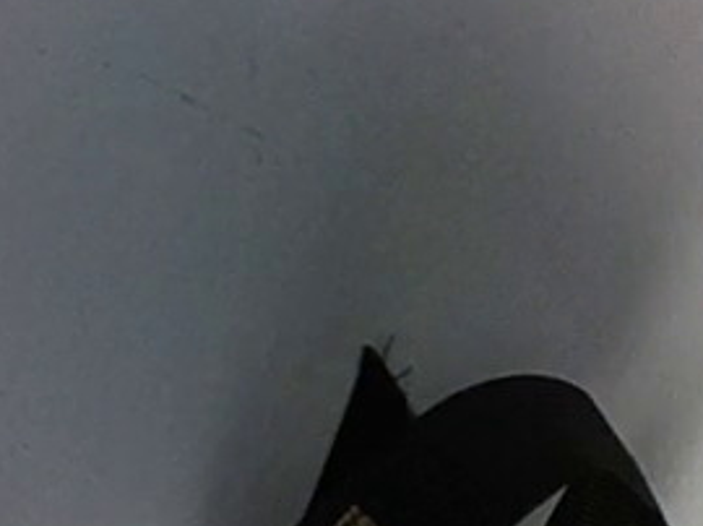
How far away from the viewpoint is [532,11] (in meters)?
0.113

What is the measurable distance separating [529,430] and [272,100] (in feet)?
0.165

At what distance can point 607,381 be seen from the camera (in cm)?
11.8

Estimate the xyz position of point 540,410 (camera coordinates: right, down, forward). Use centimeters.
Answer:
(2.3, 1.8, 10.8)

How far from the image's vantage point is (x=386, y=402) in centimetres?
11.1

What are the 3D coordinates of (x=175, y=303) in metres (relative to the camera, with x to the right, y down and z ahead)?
(-0.021, 0.005, 0.104)

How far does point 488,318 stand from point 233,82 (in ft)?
0.144

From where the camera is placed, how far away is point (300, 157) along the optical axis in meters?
0.106

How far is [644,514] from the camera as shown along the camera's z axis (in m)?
0.111

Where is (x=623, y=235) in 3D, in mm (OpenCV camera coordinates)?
(37, -3, 117)

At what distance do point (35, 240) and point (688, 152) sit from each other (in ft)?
0.289

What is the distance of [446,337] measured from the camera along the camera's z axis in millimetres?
112

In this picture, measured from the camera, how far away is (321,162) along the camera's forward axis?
0.351ft

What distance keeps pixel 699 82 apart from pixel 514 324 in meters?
0.045

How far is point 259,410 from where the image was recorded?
10.7 centimetres

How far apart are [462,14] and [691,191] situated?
1.63 inches

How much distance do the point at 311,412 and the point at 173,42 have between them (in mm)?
48

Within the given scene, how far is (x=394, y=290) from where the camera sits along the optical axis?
110 mm
